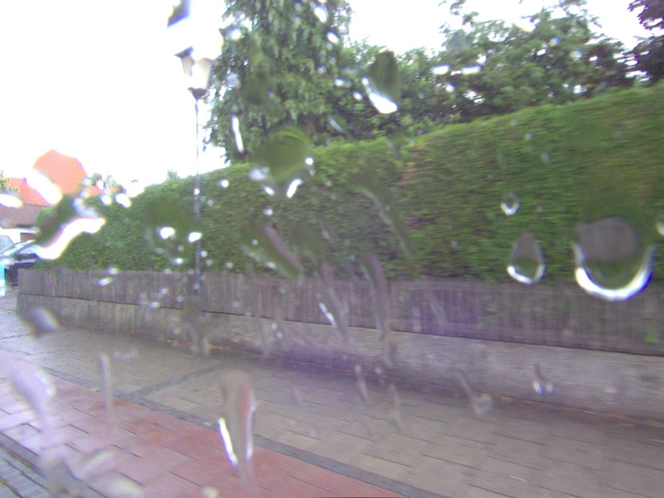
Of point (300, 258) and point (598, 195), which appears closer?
point (598, 195)

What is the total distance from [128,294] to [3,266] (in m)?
10.8

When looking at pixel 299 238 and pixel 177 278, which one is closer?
pixel 299 238

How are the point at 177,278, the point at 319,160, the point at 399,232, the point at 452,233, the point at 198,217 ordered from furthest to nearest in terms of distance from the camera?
the point at 177,278 → the point at 198,217 → the point at 319,160 → the point at 399,232 → the point at 452,233

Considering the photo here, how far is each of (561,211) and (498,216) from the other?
0.52 meters

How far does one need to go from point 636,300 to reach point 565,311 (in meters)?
0.52

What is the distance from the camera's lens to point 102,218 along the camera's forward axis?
8.15 m

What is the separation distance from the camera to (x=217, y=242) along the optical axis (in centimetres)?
605

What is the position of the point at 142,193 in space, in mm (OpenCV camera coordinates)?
(-3289, -934, 7367)

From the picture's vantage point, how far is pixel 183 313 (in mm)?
6554

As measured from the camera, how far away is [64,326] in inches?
323

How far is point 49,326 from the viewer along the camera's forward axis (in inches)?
324

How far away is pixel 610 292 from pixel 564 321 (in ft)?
2.62

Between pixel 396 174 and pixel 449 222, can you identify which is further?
pixel 396 174

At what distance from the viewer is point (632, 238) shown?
304cm

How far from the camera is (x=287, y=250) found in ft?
17.0

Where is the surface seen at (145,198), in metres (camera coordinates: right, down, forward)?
(-3.19, -0.82, 7.25)

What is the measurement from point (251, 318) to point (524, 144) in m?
3.94

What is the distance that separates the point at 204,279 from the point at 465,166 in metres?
4.15

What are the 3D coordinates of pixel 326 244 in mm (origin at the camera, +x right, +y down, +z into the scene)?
(-60, -50, 4829)

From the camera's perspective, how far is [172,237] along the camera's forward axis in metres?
6.83

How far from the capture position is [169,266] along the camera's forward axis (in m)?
6.92

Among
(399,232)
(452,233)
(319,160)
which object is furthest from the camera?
(319,160)
